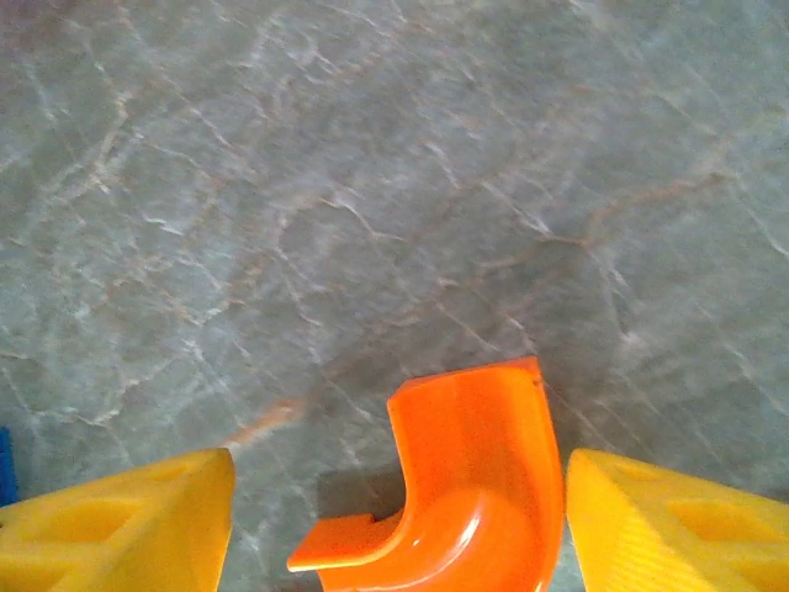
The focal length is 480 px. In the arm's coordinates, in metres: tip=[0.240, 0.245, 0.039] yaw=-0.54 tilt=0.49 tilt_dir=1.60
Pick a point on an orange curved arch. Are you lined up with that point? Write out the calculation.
Orange curved arch: at (474, 495)
Spot straight below the gripper: (411, 458)
Error right in the picture ~ 0.013 m
Error up in the picture ~ -0.008 m
Picture right, in the arm's axes = (cos(yaw), sin(yaw)) = (cos(-0.54), sin(-0.54)) = (0.858, -0.514)
Picture up, in the arm's axes = (-sin(yaw), cos(yaw)) = (0.514, 0.858)
Move = error right * picture right + error up * picture up = 0.013 * (0.858, -0.514) + (-0.008) * (0.514, 0.858) = (0.007, -0.014) m
Goal = tip + move = (0.240, 0.245) + (0.007, -0.014) = (0.247, 0.231) m
Length of the move = sqrt(0.007**2 + (-0.014)**2) = 0.016 m
Lined up (within 0.02 m)? 0.016 < 0.02, so yes
